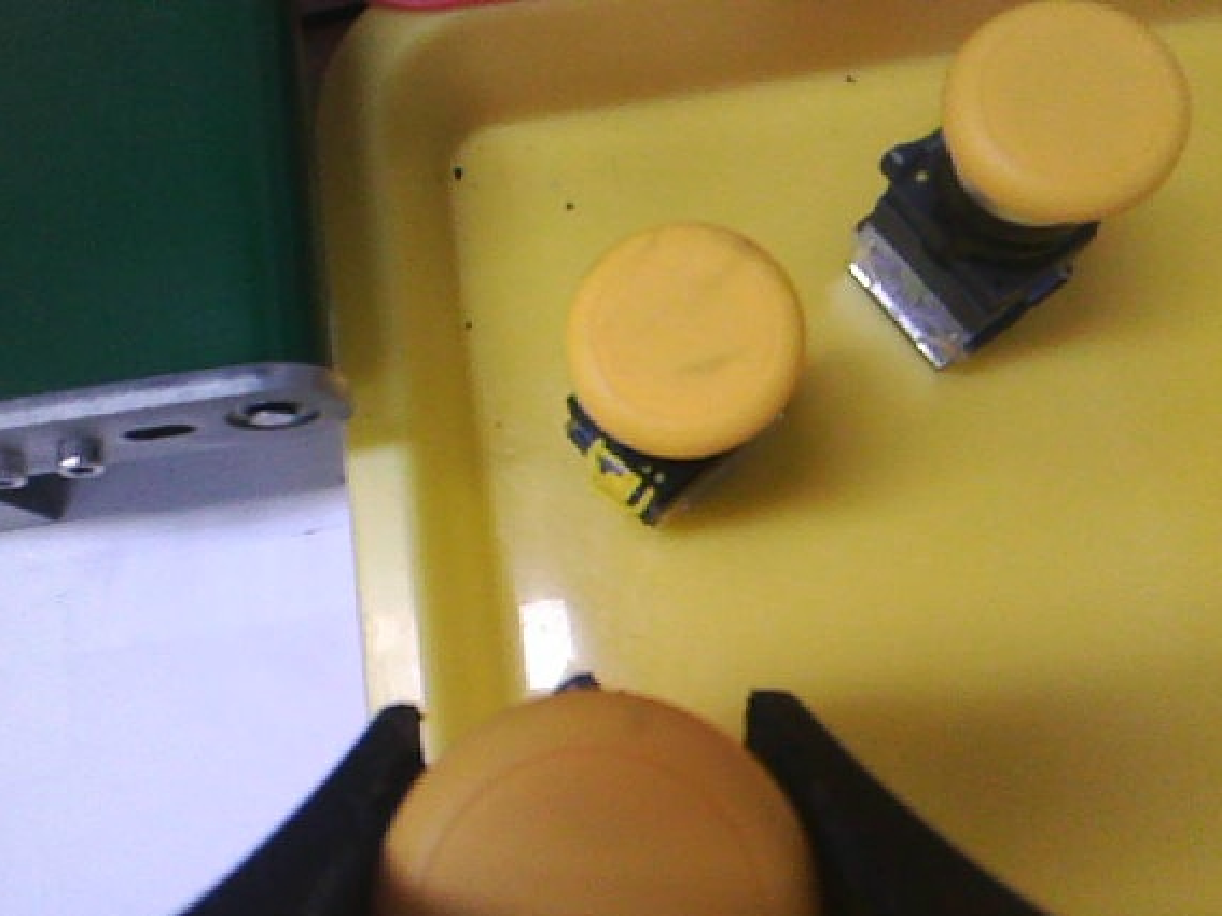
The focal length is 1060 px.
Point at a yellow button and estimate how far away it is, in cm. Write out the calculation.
Location: (1065, 98)
Edge pixels: (945, 112), (1188, 112)
Span in the image = 1188 - 945 = 243 px
Actual span ≈ 3.7 cm
Distance from the camera = focal length × actual span / span in the image = 1060 × 3.7 / 243 = 16.1 cm
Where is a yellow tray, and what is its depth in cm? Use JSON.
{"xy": [1003, 561], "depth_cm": 22.7}
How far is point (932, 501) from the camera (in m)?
0.230
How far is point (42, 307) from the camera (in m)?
0.179
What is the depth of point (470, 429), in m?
0.239
